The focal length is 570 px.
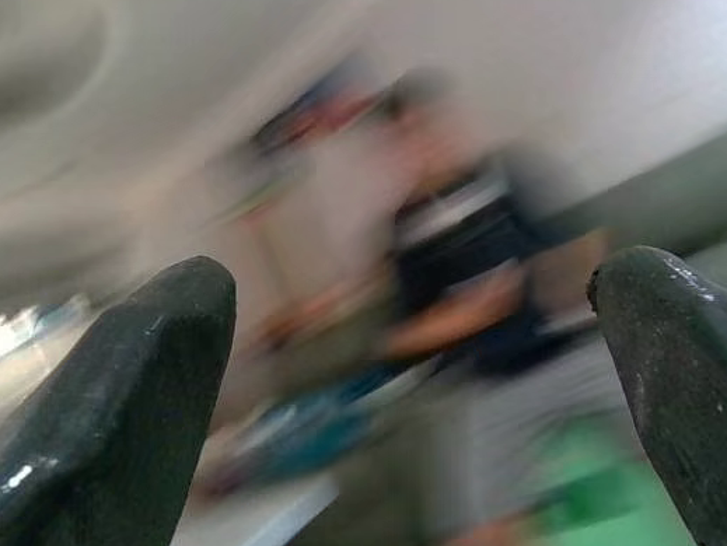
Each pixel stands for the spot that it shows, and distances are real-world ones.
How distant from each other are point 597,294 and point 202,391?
69mm

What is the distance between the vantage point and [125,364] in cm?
6.5

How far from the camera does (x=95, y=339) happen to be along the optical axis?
0.067 m

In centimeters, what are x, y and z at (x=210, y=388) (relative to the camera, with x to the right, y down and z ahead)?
(-2.3, 1.8, 8.8)

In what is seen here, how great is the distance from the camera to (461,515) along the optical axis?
0.873 metres

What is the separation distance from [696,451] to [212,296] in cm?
7.1

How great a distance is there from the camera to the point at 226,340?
0.095m

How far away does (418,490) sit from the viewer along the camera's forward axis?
902 millimetres

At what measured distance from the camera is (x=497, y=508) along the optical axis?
863mm

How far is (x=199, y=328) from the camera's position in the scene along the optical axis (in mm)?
81

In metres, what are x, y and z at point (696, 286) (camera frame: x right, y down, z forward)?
(0.045, 0.002, 0.075)

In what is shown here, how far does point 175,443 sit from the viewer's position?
0.076 m

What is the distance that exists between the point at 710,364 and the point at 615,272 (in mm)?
25

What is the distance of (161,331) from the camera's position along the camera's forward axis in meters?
0.072

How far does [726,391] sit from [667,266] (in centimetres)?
2.2

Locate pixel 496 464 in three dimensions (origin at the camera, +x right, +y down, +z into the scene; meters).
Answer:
(0.207, 0.296, 0.882)
